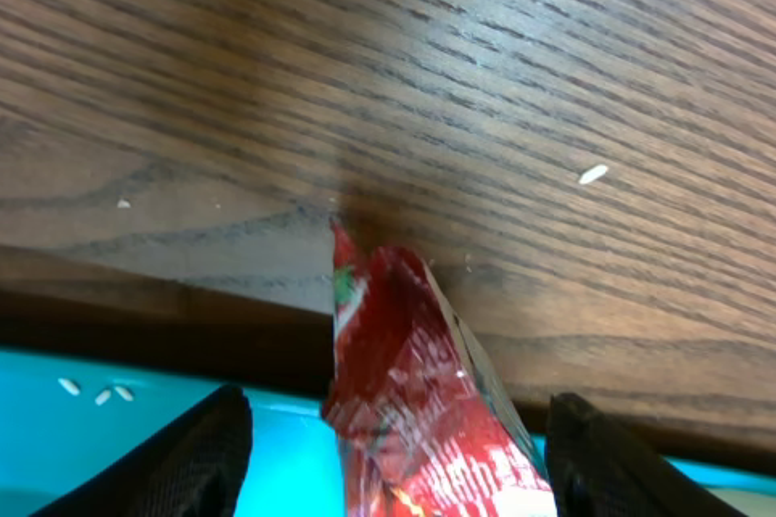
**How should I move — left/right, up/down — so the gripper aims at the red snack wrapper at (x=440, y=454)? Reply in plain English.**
Move 0.009 metres to the right and 0.014 metres down.

